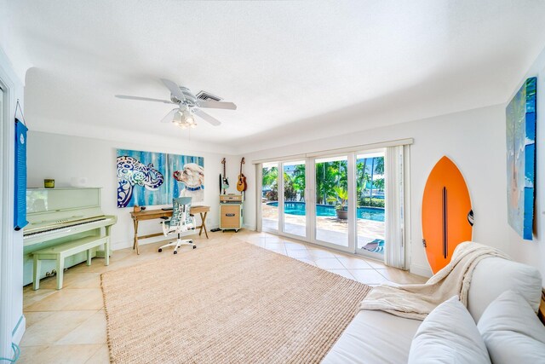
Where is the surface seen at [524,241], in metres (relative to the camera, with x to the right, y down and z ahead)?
(2.13, 0.50, 1.53)

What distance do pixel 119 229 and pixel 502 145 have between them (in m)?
5.90

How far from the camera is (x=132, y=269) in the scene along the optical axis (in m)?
2.67

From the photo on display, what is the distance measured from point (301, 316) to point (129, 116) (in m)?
3.57

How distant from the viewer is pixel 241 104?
7.79 ft

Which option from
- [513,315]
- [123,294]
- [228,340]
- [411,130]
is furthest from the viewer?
[411,130]

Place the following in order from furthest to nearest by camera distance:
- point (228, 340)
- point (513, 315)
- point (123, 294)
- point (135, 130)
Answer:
point (135, 130), point (123, 294), point (228, 340), point (513, 315)

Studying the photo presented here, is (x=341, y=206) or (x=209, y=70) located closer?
(x=209, y=70)

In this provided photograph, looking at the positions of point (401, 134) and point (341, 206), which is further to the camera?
point (341, 206)

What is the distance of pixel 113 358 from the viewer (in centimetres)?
133

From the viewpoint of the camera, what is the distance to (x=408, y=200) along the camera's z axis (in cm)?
262

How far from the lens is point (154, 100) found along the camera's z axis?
1.66m

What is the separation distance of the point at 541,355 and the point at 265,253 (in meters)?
2.99

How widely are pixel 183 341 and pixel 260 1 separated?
244 cm

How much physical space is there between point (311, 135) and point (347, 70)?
2.04 meters

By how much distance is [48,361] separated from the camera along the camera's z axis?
1.32m

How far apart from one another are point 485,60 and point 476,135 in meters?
0.99

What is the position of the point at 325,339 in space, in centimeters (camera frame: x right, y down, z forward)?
(43, 128, 147)

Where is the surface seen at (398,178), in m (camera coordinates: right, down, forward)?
(1.84, -0.05, 2.66)

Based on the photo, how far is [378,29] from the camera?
119 cm

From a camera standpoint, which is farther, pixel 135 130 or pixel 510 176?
pixel 135 130

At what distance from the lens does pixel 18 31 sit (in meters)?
1.24

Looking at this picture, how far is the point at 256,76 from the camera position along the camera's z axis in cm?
175
